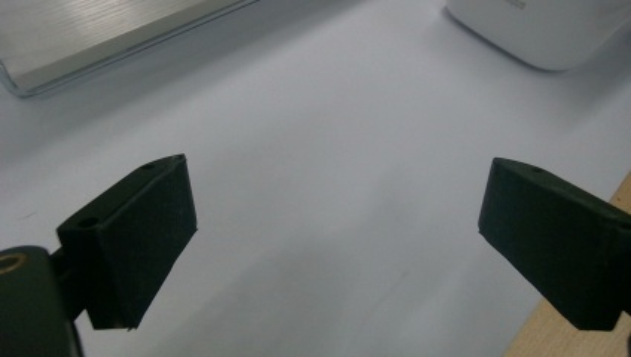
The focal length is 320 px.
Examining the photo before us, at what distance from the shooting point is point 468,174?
0.17 metres

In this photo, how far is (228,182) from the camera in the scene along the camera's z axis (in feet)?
0.52

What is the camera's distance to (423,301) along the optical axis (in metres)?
0.13

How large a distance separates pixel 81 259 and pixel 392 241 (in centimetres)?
11.6

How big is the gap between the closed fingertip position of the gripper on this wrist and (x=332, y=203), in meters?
0.04

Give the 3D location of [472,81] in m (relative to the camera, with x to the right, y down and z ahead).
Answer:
(0.101, -0.061, 0.204)

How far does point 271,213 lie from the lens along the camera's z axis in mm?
149

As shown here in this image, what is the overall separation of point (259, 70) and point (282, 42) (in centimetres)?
3.2

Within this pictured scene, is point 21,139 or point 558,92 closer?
point 21,139

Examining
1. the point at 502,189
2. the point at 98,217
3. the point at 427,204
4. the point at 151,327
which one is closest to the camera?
the point at 98,217

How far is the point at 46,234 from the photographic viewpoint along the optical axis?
0.458 ft

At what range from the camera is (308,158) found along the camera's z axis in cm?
16.7

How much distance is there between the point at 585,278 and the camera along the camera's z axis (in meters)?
0.07

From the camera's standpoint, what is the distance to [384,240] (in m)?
0.14

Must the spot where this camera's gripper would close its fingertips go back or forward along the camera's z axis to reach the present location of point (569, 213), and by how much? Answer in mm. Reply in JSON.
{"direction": "back", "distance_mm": 43}

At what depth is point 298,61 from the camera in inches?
8.18

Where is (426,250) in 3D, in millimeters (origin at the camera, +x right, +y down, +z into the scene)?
(50, 32, 143)

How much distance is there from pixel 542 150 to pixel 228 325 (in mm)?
182

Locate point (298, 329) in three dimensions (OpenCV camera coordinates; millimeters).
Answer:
(-6, 58, 123)

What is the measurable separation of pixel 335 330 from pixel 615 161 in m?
0.18

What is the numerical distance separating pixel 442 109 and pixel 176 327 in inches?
6.89

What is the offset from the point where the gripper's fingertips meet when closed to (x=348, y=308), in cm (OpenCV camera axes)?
(0.3, 4.5, 1.5)

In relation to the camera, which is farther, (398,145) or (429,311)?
(398,145)

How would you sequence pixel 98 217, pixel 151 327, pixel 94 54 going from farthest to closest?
pixel 94 54 → pixel 151 327 → pixel 98 217

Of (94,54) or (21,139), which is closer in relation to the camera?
(21,139)

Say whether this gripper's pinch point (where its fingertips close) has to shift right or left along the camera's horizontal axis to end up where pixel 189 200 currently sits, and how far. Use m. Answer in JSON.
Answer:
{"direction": "left", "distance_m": 0.047}

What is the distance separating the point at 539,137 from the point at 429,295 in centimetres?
11.8
